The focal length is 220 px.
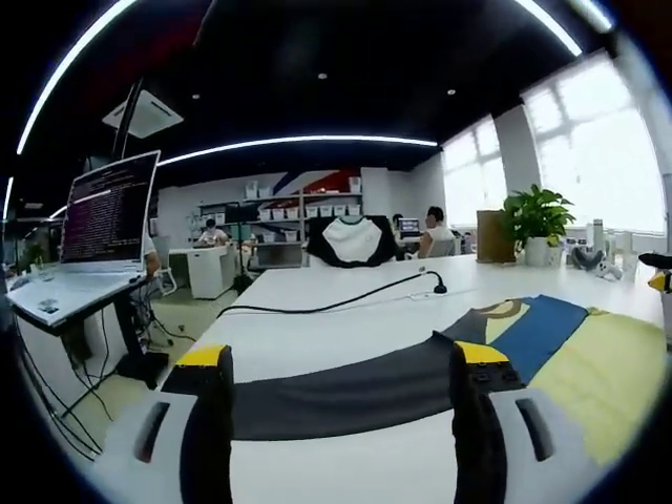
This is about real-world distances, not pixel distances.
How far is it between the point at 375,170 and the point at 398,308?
5236 mm

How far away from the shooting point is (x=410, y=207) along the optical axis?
17.506ft

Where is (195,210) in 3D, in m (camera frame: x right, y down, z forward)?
(-3.757, -0.988, 4.647)

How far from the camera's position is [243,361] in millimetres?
252

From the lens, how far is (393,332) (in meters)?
0.340

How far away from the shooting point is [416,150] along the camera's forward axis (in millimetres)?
4578

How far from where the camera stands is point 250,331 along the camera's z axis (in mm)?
351

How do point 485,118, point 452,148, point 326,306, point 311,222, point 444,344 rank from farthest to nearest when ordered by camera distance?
point 452,148 → point 485,118 → point 311,222 → point 326,306 → point 444,344

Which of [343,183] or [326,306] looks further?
[343,183]

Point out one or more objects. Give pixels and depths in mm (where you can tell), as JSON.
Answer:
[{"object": "blue sleeve", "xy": [540, 331]}, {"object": "brown collar", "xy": [503, 309], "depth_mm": 343}, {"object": "chair", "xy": [352, 239], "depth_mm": 1157}, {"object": "small desk microphone", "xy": [440, 289], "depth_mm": 522}, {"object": "dark grey sleeve", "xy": [347, 394], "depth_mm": 195}, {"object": "white table", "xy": [315, 331], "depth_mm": 362}]

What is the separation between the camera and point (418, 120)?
3.046 m

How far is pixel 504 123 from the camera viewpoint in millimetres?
2087

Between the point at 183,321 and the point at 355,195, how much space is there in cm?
436.9

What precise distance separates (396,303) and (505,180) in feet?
9.981

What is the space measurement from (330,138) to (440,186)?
8.050 feet

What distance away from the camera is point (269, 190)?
4.986 m

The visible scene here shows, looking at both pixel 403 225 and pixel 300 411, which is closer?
pixel 300 411

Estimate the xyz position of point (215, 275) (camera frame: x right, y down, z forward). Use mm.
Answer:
(-1913, 393, 2897)
